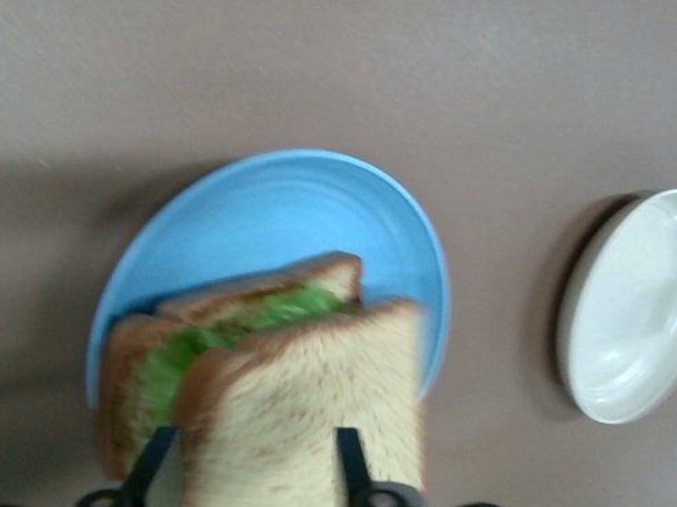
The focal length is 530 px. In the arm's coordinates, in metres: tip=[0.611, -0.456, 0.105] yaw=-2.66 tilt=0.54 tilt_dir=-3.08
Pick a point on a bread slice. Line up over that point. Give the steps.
Bread slice: pixel (263, 405)
Going straight down, the gripper lands at: (244, 438)
Error right in the picture ≈ 0.008 m
Error up in the picture ≈ 0.008 m
Picture right, in the arm's axes = (cos(yaw), sin(yaw)) = (cos(-2.66), sin(-2.66)) = (-0.886, -0.463)
Picture up, in the arm's axes = (-sin(yaw), cos(yaw)) = (0.463, -0.886)
Move = error right × picture right + error up × picture up = 0.008 × (-0.886, -0.463) + 0.008 × (0.463, -0.886) = (-0.003, -0.011) m
Target = tip + move = (0.611, -0.456) + (-0.003, -0.011) = (0.608, -0.467) m
Distance to move = √((-0.003)² + (-0.011)²) = 0.011 m
Lined up before the move (within 0.02 m)? 0.011 < 0.02, so yes
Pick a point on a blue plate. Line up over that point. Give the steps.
Blue plate: pixel (272, 211)
Going straight down, the gripper lands at: (244, 438)
Error right in the picture ≈ 0.061 m
Error up in the picture ≈ 0.050 m
Picture right, in the arm's axes = (cos(yaw), sin(yaw)) = (cos(-2.66), sin(-2.66)) = (-0.886, -0.463)
Picture up, in the arm's axes = (-sin(yaw), cos(yaw)) = (0.463, -0.886)
Move = error right × picture right + error up × picture up = 0.061 × (-0.886, -0.463) + 0.050 × (0.463, -0.886) = (-0.031, -0.073) m
Target = tip + move = (0.611, -0.456) + (-0.031, -0.073) = (0.580, -0.529) m
Distance to move = √((-0.031)² + (-0.073)²) = 0.079 m
Lined up before the move (within 0.02 m)? 0.079 ≥ 0.02, so no
